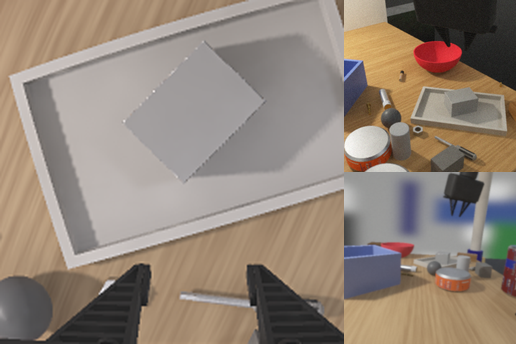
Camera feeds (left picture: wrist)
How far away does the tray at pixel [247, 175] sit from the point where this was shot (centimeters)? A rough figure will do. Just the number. 33
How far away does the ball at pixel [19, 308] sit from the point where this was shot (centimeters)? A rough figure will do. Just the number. 31
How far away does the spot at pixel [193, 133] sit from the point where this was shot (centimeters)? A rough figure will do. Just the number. 29
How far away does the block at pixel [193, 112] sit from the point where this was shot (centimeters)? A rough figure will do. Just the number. 29
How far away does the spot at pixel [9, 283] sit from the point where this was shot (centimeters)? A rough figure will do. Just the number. 31
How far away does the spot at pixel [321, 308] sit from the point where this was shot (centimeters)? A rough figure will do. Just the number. 32
